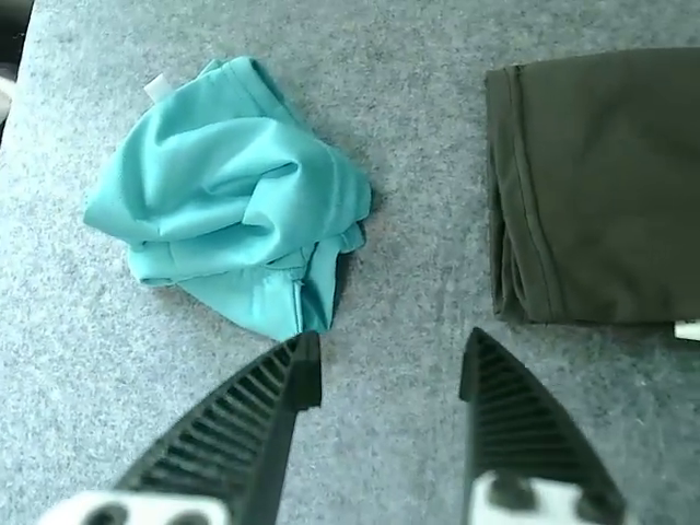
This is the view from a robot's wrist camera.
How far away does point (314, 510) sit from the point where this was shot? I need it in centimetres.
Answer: Somewhere near 29.3cm.
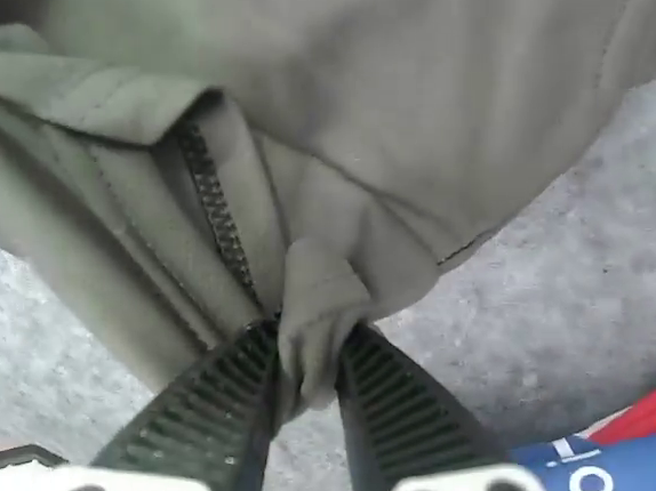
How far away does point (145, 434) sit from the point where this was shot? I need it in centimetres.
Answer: Somewhere near 8.6cm.
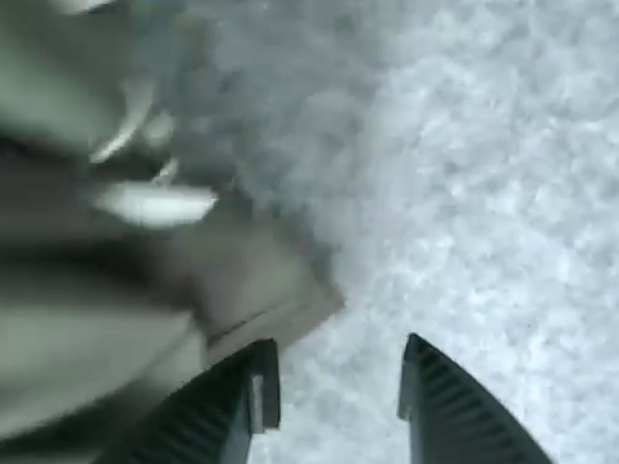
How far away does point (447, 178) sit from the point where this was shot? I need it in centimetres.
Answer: Somewhere near 14.9cm.
